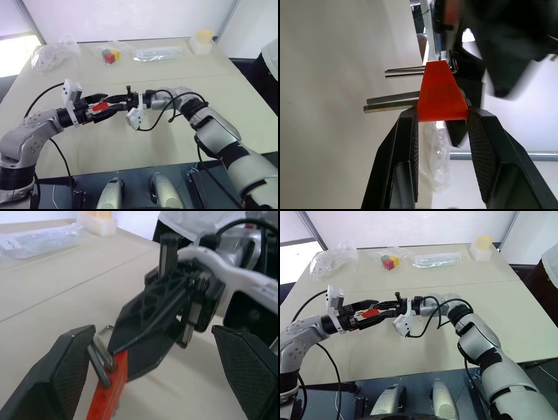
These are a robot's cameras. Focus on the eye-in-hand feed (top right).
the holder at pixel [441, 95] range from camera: 0.103 metres.
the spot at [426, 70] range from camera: 0.128 metres.
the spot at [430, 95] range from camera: 0.104 metres.
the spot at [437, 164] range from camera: 0.596 metres.
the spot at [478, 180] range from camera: 0.077 metres.
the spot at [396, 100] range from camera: 0.112 metres.
